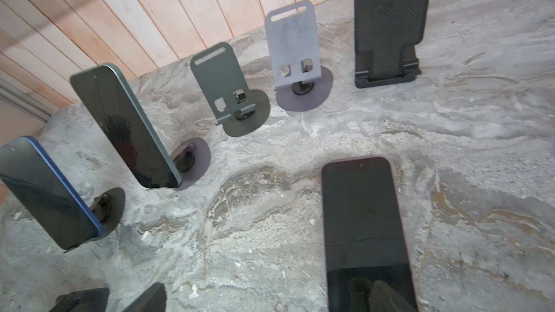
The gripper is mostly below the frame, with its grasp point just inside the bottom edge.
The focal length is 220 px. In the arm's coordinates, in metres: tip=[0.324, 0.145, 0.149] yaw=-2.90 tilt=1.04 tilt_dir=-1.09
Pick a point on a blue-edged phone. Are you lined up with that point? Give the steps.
Blue-edged phone: at (21, 163)
Going straight down, the gripper lands at: (325, 303)
Gap right in the picture ≈ -0.346 m
Gap up in the picture ≈ 0.143 m
Picture right, in the arm's axes = (cos(yaw), sin(yaw)) = (cos(-2.90), sin(-2.90)) = (-0.971, -0.239)
Picture up, in the arm's axes = (-sin(yaw), cos(yaw)) = (0.239, -0.971)
Move = gap right * picture right + gap up * picture up = -0.346 * (-0.971, -0.239) + 0.143 * (0.239, -0.971) = (0.370, -0.056) m
Goal = tip + move = (0.324, 0.145) + (0.370, -0.056) = (0.694, 0.089) m
Length of the move = sqrt(0.370^2 + (-0.056)^2) = 0.374 m
Lined up (within 0.02 m)? 0.374 >= 0.02, so no
